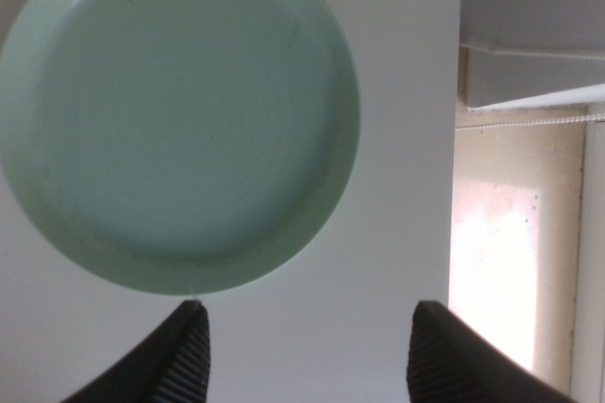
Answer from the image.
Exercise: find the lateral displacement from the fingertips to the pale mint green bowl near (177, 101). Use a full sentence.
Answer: Measured sideways from the fingers, the position of the pale mint green bowl near (177, 101) is 6.4 centimeters to the left.
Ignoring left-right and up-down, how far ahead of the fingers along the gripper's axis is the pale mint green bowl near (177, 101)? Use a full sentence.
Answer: Only counting the approach direction, the pale mint green bowl near (177, 101) is forward of the fingertip plane by 17.1 centimeters.
